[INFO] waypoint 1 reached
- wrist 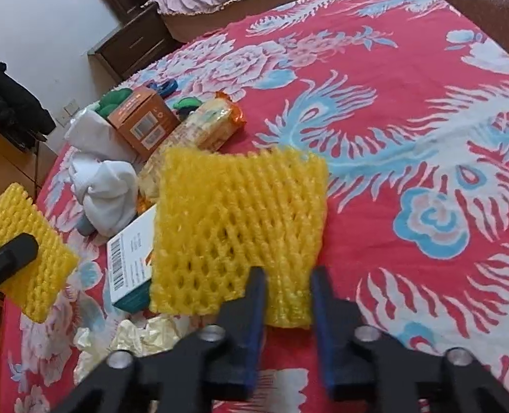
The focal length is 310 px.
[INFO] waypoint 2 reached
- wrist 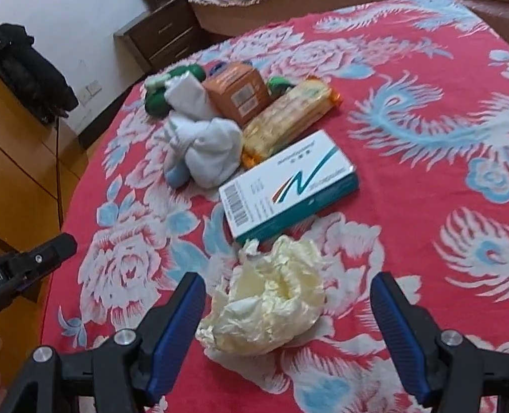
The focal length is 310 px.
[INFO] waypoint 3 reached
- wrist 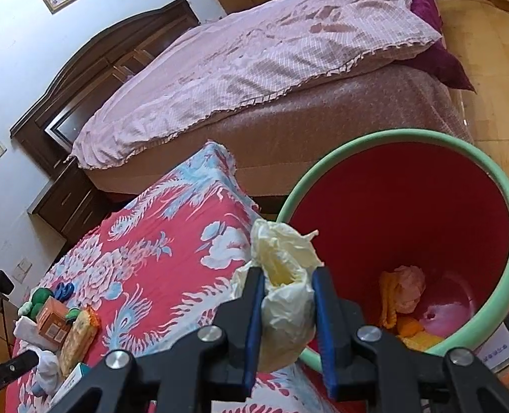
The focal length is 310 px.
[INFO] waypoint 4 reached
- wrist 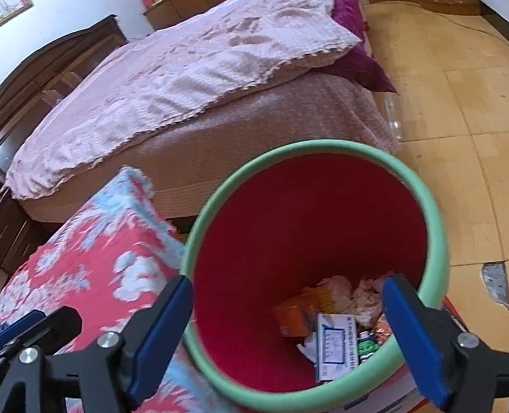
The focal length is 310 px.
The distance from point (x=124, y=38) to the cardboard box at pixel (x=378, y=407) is 129 inches.
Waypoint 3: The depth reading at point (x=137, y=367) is 3 inches.
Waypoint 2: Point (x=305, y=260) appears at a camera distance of 6 inches.
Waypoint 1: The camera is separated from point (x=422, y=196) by 5 inches.
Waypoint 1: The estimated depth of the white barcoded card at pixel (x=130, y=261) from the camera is 7 inches.
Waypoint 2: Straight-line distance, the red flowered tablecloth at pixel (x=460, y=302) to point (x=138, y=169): 13 inches.
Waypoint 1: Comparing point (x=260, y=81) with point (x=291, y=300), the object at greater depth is point (x=260, y=81).
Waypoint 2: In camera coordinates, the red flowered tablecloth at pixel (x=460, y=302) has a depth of 5 inches.
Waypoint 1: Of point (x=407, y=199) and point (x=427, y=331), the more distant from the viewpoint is point (x=407, y=199).
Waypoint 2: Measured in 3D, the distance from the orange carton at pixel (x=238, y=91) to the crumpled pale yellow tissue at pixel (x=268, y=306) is 8 inches.
